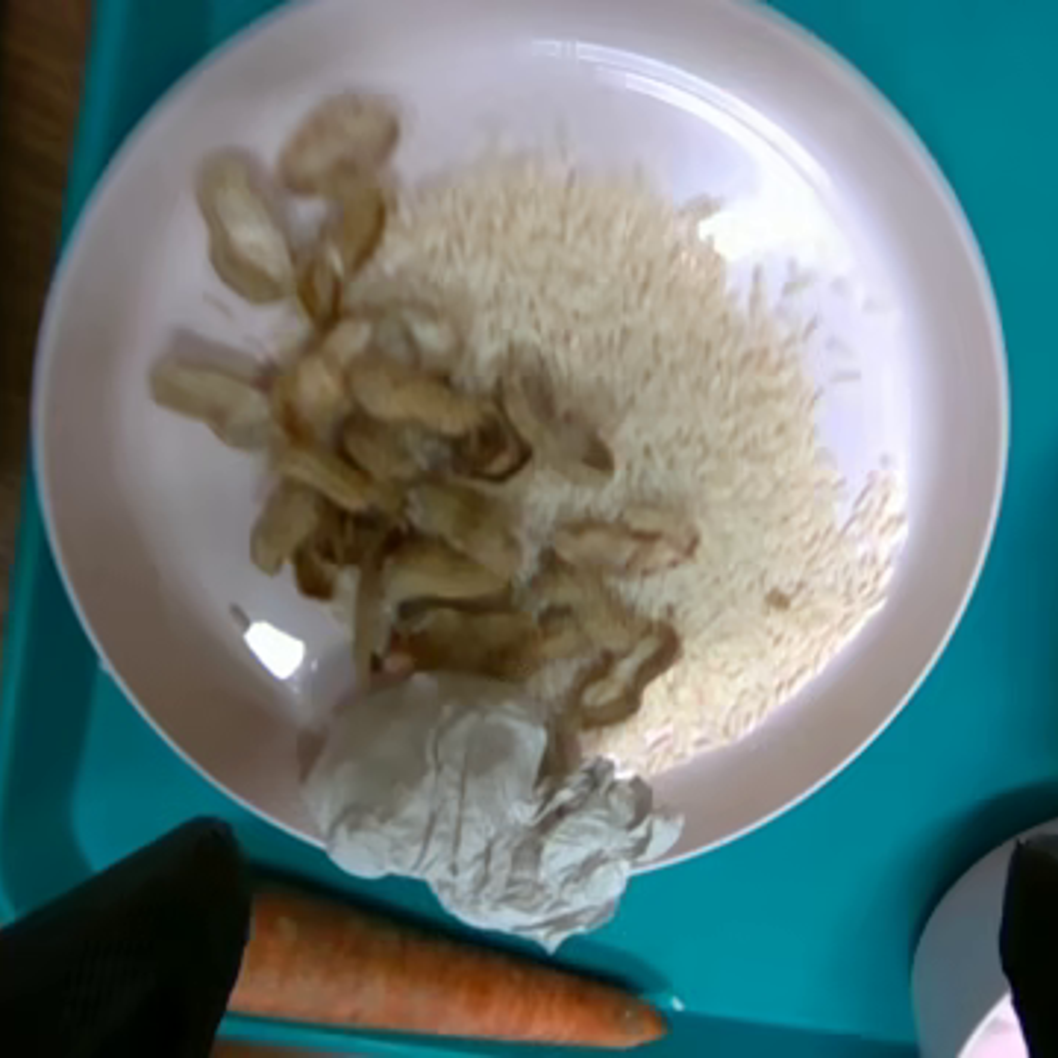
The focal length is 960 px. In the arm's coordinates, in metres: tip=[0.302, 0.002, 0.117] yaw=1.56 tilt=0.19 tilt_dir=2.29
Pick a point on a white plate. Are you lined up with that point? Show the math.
White plate: at (674, 86)
Spot straight below the gripper: (555, 535)
Offset right in the picture ~ 0.025 m
Offset up in the picture ~ 0.084 m
Picture right, in the arm's axes = (cos(yaw), sin(yaw)) = (cos(1.56), sin(1.56)) = (0.011, 1.000)
Picture up, in the arm's axes = (-sin(yaw), cos(yaw)) = (-1.000, 0.011)
Move = offset right * picture right + offset up * picture up = 0.025 * (0.011, 1.000) + 0.084 * (-1.000, 0.011) = (-0.084, 0.026) m
Target = tip + move = (0.302, 0.002) + (-0.084, 0.026) = (0.218, 0.028) m
Length of the move = sqrt((-0.084)**2 + 0.026**2) = 0.088 m
Lined up (within 0.02 m)? 0.088 >= 0.02, so no
